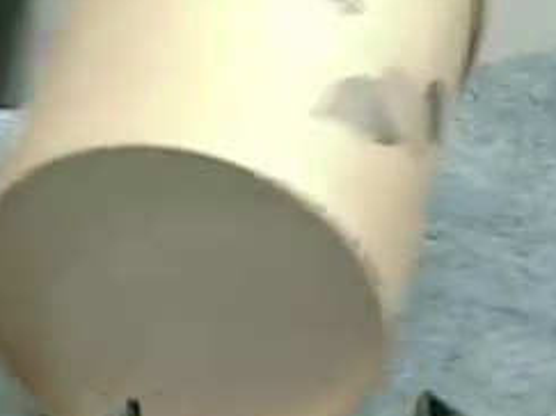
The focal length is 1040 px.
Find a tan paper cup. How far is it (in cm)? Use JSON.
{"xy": [200, 236], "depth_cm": 11.2}
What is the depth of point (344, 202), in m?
0.109
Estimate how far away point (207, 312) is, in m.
0.118
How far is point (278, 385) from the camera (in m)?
0.124
